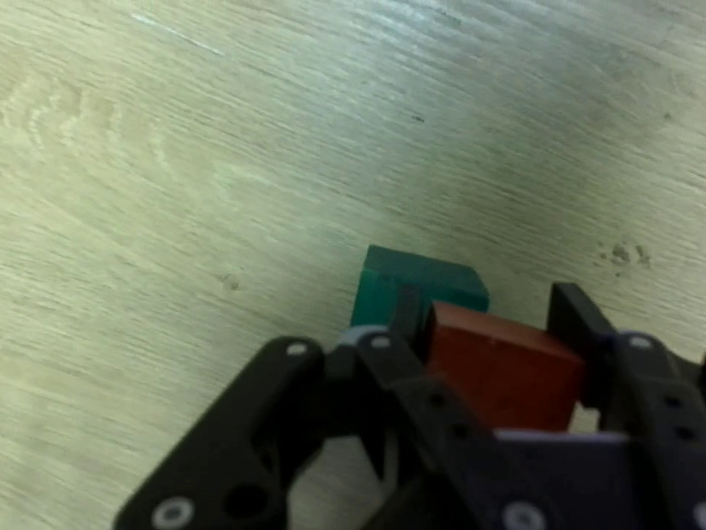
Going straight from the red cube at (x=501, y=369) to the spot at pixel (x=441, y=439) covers 5.7 centimeters.
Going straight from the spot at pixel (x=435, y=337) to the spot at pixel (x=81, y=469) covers 23.4 centimeters.
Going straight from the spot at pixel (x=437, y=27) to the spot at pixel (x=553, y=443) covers 19.0 centimeters.
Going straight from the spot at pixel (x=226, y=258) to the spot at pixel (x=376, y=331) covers 14.3 centimeters.
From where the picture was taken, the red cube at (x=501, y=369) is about 13.8 centimeters away.
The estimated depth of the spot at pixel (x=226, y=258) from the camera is 25.6 centimeters.
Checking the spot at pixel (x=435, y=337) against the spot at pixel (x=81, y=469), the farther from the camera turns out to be the spot at pixel (x=81, y=469).
